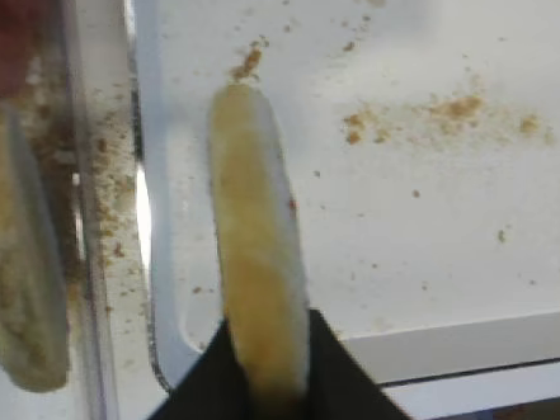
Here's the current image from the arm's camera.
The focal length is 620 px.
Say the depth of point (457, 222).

Around 266 mm.

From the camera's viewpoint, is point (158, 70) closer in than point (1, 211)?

No.

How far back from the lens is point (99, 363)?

Around 251 mm.

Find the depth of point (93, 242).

Around 236 mm.

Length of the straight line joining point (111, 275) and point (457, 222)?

Around 145 mm.

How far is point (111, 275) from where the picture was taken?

Around 242 mm.

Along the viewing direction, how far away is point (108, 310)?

Around 246 mm.

